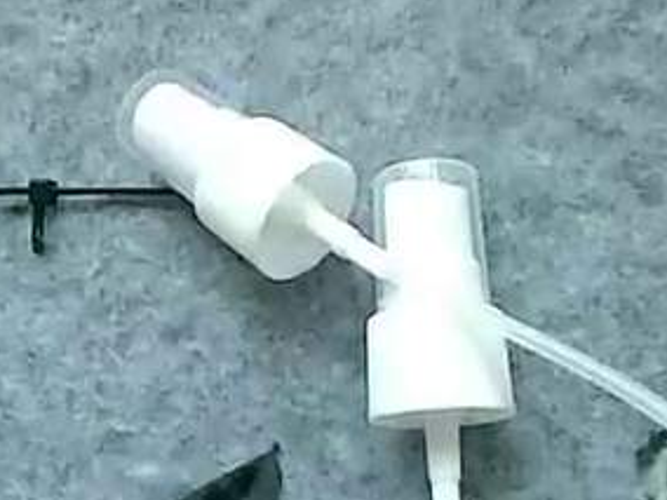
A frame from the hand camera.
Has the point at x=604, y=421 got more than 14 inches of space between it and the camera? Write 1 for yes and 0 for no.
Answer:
0
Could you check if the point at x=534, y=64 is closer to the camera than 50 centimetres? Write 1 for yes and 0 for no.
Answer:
1
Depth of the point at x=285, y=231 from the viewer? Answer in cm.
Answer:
About 17.2 centimetres
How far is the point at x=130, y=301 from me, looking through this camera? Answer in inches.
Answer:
About 7.9 inches
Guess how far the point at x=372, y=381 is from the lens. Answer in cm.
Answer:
About 16.8 centimetres
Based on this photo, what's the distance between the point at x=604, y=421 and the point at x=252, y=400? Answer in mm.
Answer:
About 61 millimetres
